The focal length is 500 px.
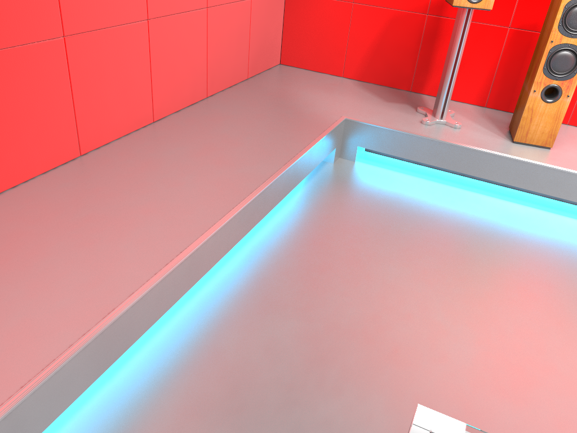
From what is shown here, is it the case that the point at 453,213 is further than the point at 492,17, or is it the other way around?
the point at 492,17

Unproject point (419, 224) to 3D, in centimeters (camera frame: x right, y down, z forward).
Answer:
(63, 4, 242)

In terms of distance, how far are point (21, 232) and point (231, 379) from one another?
33.4 inches

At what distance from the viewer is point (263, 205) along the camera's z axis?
2116 millimetres

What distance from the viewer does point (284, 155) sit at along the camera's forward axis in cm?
236

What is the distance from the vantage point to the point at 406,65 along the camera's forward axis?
337 centimetres

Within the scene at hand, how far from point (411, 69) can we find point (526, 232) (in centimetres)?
145

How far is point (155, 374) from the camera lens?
152 cm

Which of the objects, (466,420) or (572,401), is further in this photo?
(572,401)

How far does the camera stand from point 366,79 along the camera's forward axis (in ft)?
11.6

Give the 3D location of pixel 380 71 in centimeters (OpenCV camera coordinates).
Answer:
(64, -100, 346)

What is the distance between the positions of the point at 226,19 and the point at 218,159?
1.10m

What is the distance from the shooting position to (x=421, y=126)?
2865mm

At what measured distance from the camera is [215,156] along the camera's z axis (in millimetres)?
2289

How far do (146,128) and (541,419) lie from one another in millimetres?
2057

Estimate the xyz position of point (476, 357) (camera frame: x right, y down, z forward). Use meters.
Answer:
(0.64, 0.48, 1.70)

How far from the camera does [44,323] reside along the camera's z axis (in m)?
1.32

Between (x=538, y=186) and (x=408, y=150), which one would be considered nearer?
(x=538, y=186)

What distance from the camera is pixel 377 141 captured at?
112 inches

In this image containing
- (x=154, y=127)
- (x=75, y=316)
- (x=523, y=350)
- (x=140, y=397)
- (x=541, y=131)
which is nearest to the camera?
(x=75, y=316)

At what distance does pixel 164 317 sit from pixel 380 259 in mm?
934

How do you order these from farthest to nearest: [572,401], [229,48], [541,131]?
[229,48], [541,131], [572,401]

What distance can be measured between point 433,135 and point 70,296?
2.06 meters
